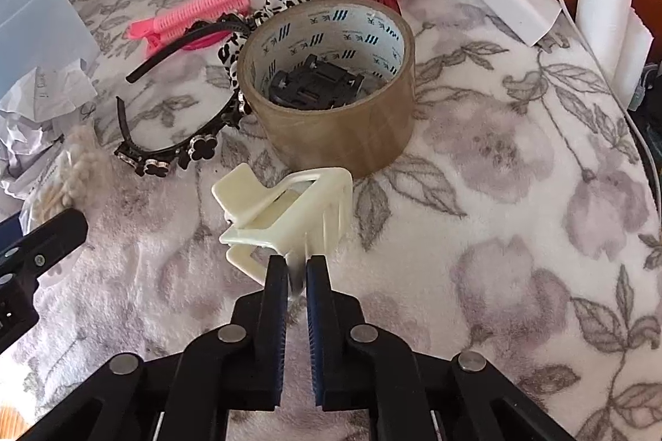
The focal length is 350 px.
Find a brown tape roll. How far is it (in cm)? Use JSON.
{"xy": [356, 34], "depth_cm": 18.6}
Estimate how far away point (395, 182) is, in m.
0.169
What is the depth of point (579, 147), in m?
0.148
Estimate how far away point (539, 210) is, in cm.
14.0
